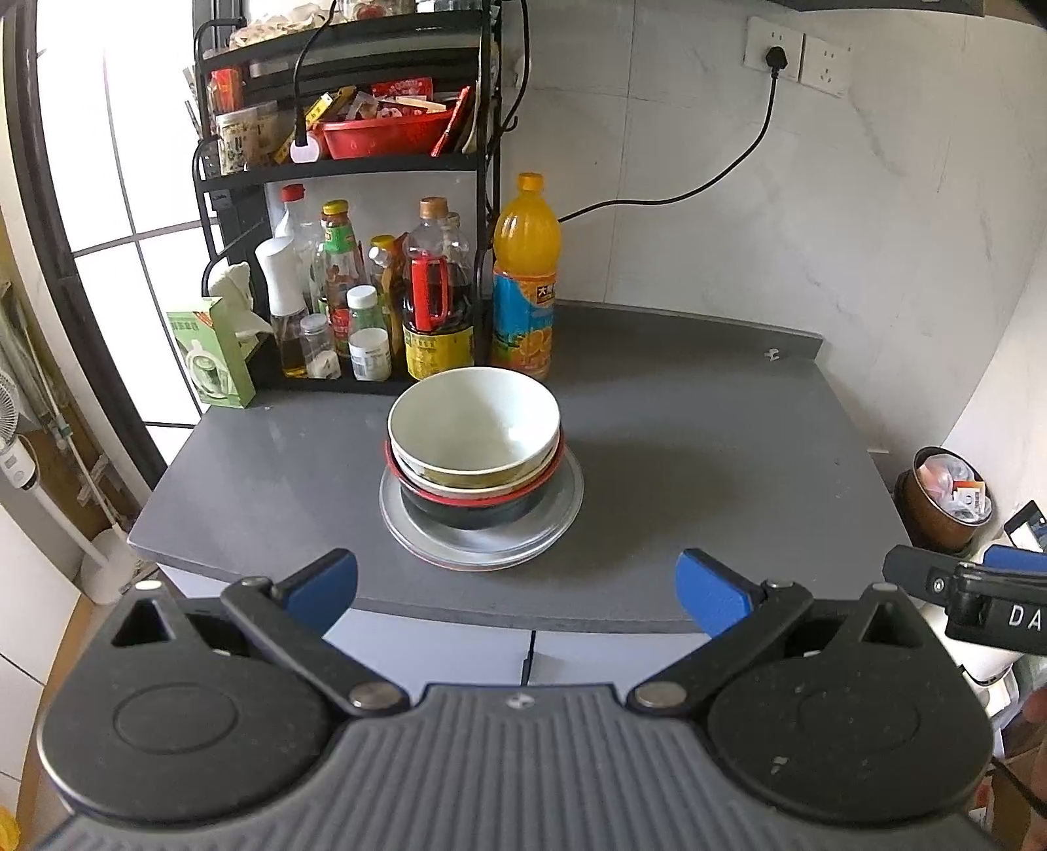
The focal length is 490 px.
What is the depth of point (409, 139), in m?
0.482
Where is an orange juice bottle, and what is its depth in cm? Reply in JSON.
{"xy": [529, 228], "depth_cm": 53.9}
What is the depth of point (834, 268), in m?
0.689
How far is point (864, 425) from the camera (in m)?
0.921
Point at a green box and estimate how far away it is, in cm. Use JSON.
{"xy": [212, 353], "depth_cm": 57.7}
